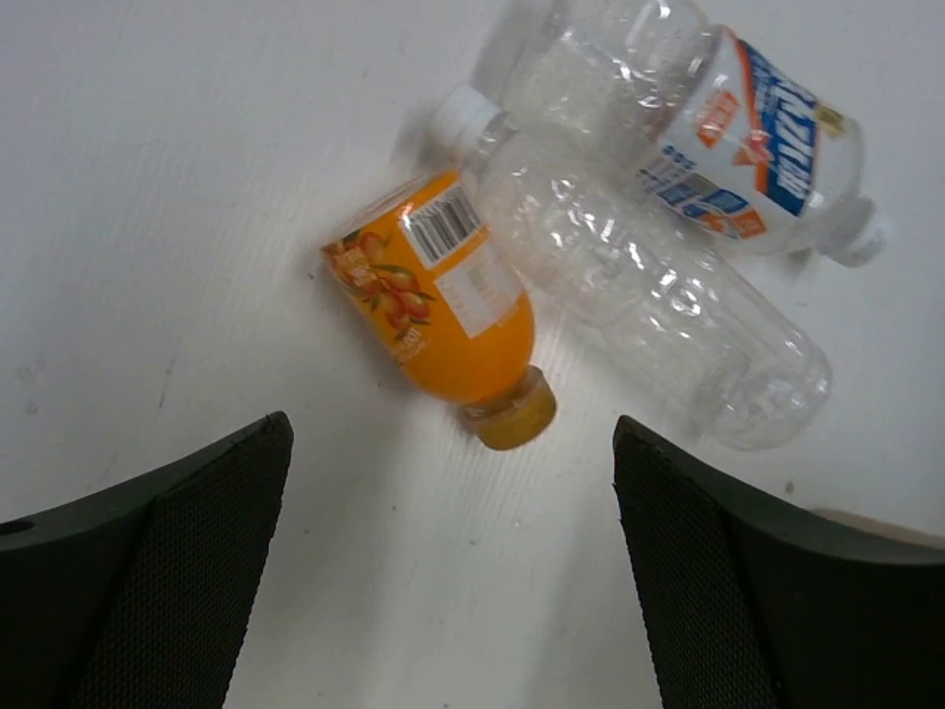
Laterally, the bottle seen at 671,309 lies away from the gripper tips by 4.2 inches to the right.
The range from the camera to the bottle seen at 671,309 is 11.7 inches.
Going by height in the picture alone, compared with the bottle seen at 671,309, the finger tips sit lower.
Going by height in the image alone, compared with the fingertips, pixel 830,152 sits higher.
